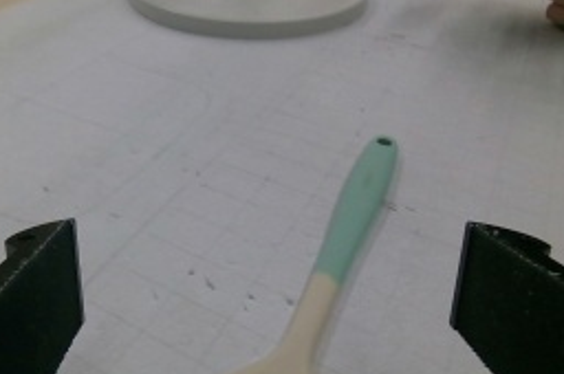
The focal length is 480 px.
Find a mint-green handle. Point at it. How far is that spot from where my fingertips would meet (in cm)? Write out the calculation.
Where the fingertips would meet: pixel (261, 253), depth ≈ 11.4 cm
Mint-green handle: pixel (366, 181), depth ≈ 22.8 cm
Ahead = object depth - fingertip depth = 22.8 - 11.4 = 11.4 cm
Right of the fingertips ≈ 6.0 cm
Down from the fingertips ≈ -2.7 cm
Straight-line distance = sqrt(ahead^2 + right^2 + down^2) = sqrt(11.4^2 + 6.0^2 + (-2.7)^2) = 13.2 cm
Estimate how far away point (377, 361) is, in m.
0.16
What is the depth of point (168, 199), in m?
0.22
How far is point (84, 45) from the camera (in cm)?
33.7
